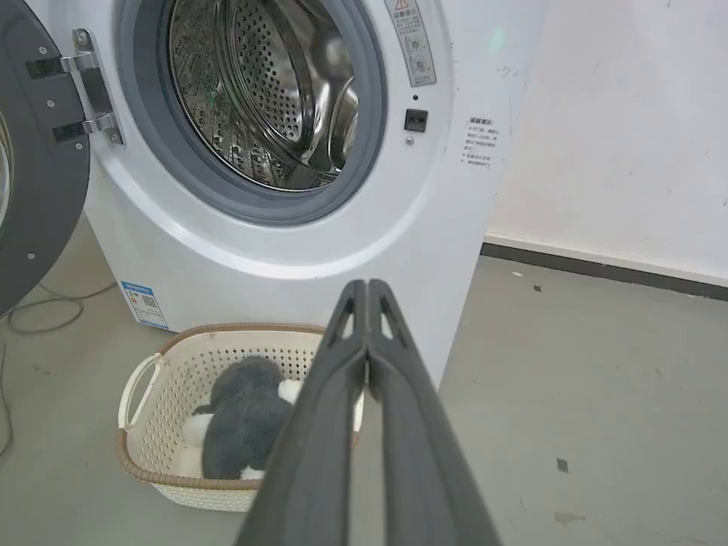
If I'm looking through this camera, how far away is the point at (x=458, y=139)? From the lens, the point at (x=458, y=139) is about 14.7 inches away.
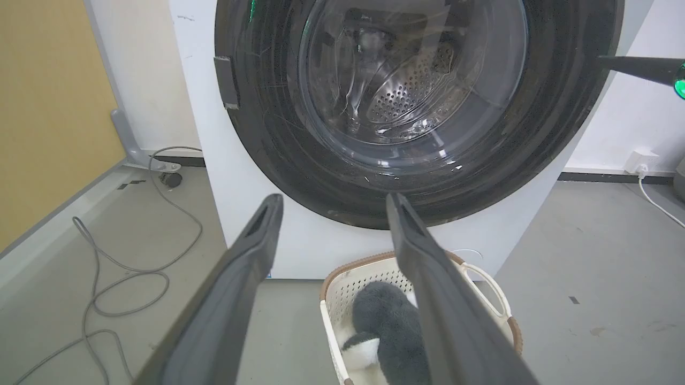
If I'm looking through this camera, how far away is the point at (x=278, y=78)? From the lens, the point at (x=278, y=78) is about 13.7 inches away.
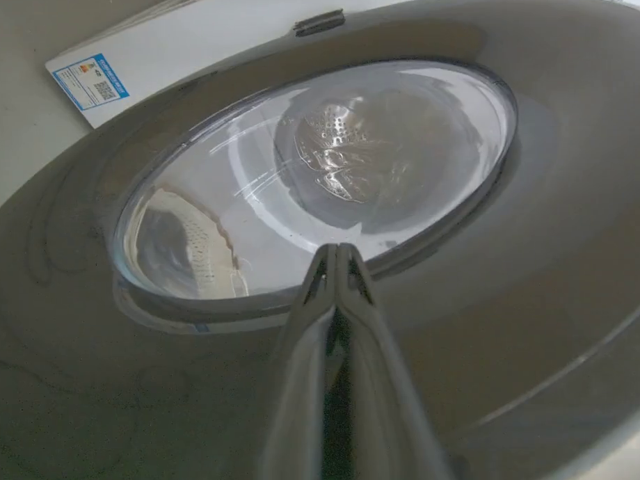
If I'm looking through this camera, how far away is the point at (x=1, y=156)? From the lens, the point at (x=1, y=156) is about 19.1 inches away.
